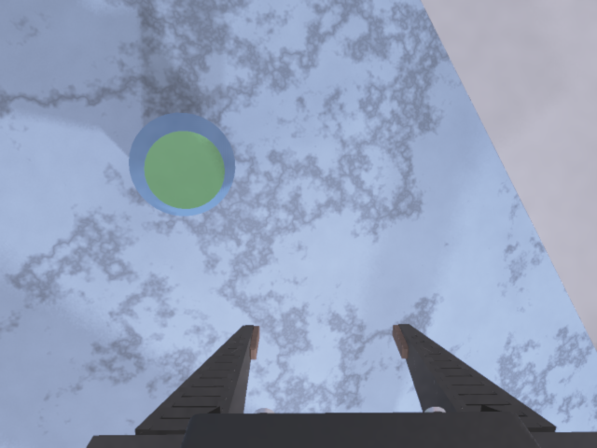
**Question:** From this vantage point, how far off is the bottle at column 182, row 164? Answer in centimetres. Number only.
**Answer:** 15

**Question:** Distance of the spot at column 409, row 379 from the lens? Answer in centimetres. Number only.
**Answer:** 37

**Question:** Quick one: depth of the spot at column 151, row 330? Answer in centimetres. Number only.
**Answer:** 29

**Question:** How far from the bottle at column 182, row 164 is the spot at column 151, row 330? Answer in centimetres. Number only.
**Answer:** 18

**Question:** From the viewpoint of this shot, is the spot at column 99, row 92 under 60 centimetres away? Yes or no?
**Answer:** Yes

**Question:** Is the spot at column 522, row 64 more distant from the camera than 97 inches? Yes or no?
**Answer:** No

